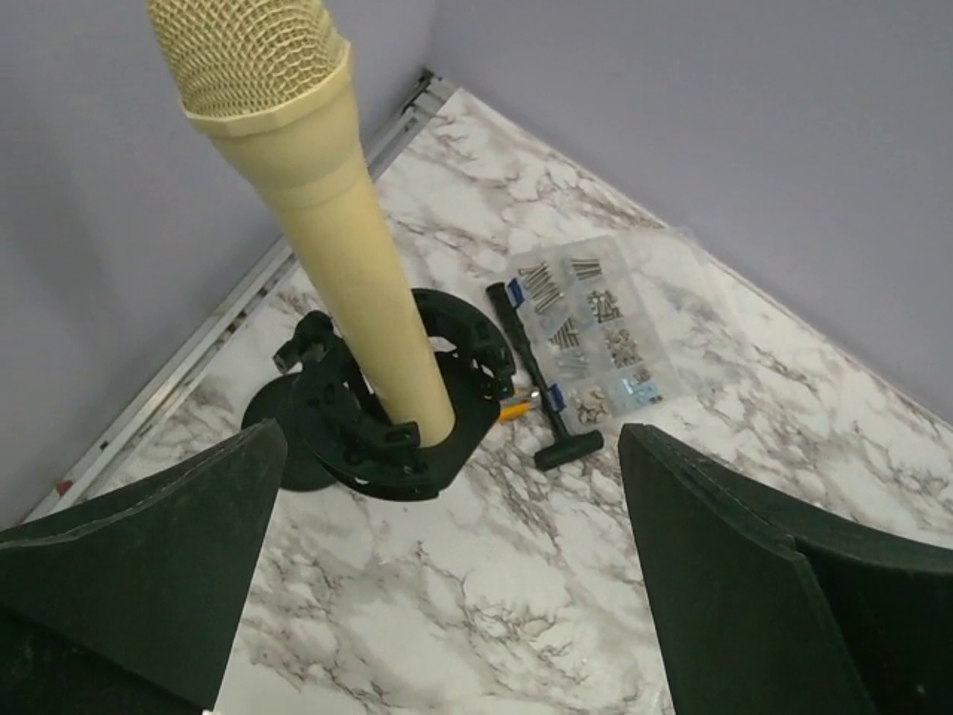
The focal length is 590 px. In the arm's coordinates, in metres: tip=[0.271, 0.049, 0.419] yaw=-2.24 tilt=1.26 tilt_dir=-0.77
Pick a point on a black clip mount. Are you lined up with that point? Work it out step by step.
Black clip mount: pixel (358, 434)
Spot straight below the gripper: (381, 504)
Error right in the picture ~ -0.016 m
Error up in the picture ~ 0.025 m
Picture right, in the arm's axes = (cos(yaw), sin(yaw)) = (cos(-2.24), sin(-2.24)) = (-0.620, -0.784)
Picture up, in the arm's axes = (-sin(yaw), cos(yaw)) = (0.784, -0.620)
Move = error right * picture right + error up * picture up = -0.016 * (-0.620, -0.784) + 0.025 * (0.784, -0.620) = (0.030, -0.003) m
Goal = tip + move = (0.271, 0.049) + (0.030, -0.003) = (0.301, 0.046) m
Distance to move = sqrt(0.030**2 + (-0.003)**2) = 0.030 m
Lined up (within 0.02 m)? 0.030 >= 0.02, so no
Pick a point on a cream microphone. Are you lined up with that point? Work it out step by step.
Cream microphone: pixel (352, 253)
Spot straight below the gripper: (381, 504)
Error right in the picture ~ -0.028 m
Error up in the picture ~ 0.068 m
Picture right, in the arm's axes = (cos(yaw), sin(yaw)) = (cos(-2.24), sin(-2.24)) = (-0.620, -0.784)
Picture up, in the arm's axes = (-sin(yaw), cos(yaw)) = (0.784, -0.620)
Move = error right * picture right + error up * picture up = -0.028 * (-0.620, -0.784) + 0.068 * (0.784, -0.620) = (0.071, -0.020) m
Goal = tip + move = (0.271, 0.049) + (0.071, -0.020) = (0.342, 0.029) m
Distance to move = sqrt(0.071**2 + (-0.020)**2) = 0.074 m
Lined up (within 0.02 m)? 0.074 >= 0.02, so no
